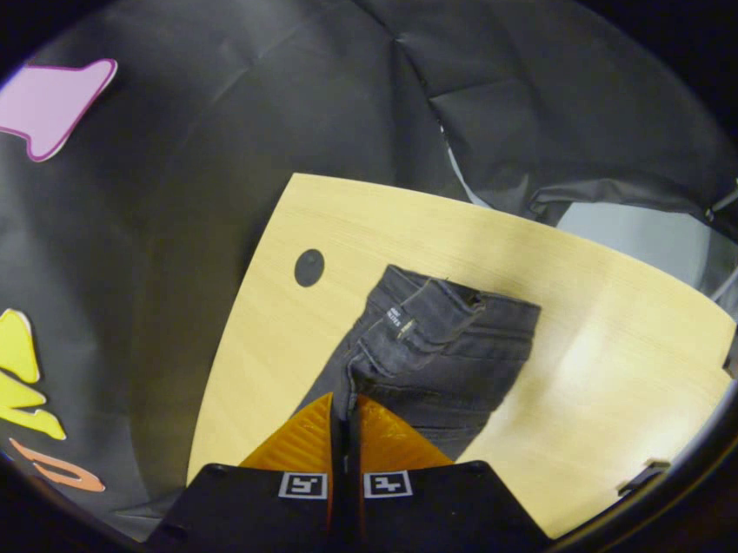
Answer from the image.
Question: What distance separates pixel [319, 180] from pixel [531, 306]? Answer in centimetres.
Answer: 36.0cm

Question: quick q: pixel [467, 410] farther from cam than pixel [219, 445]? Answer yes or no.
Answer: no

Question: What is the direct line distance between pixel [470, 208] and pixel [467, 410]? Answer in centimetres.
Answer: 22.2cm

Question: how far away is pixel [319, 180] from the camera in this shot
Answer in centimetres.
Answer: 41.3cm

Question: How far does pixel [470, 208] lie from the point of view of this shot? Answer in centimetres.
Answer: 27.2cm

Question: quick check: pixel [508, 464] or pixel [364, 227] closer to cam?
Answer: pixel [508, 464]

